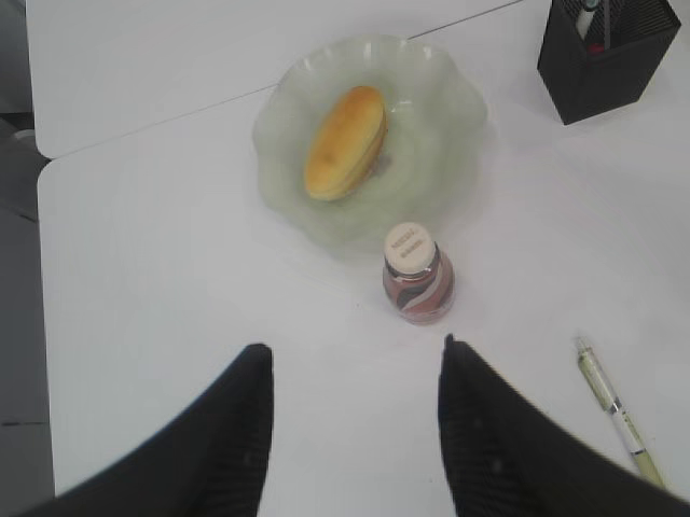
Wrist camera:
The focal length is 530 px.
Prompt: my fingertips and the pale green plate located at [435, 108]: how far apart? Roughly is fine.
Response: 0.44 m

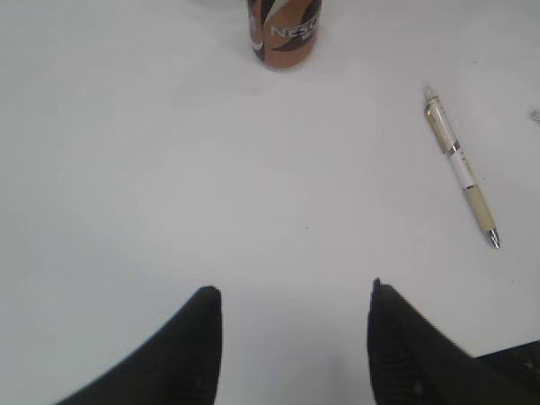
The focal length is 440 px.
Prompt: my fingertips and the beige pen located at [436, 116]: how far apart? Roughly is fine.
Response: 0.31 m

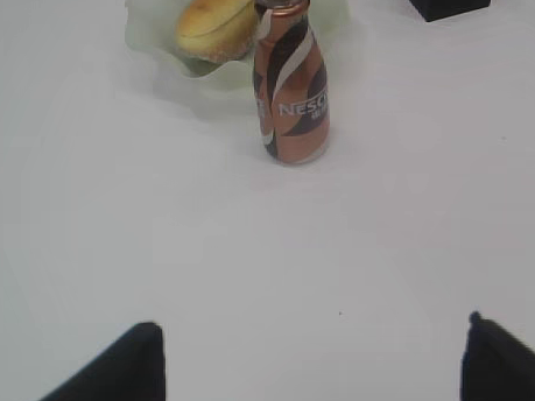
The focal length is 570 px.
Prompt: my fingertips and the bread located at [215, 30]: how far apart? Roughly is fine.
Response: 0.45 m

